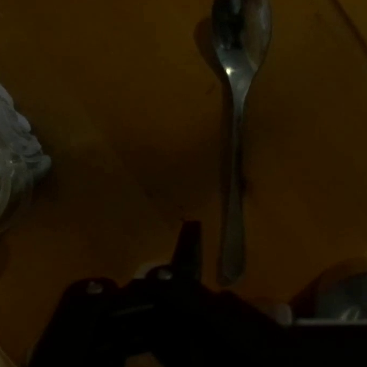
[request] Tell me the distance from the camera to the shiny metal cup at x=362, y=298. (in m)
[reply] Around 0.202 m
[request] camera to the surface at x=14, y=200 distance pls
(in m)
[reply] Around 0.245 m
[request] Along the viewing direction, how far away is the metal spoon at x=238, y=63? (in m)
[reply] Around 0.216 m
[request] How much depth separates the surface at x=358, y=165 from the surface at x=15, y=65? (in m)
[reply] Around 0.038 m
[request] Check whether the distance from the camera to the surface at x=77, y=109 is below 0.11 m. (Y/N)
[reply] N
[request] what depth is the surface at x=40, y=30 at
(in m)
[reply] Around 0.248 m
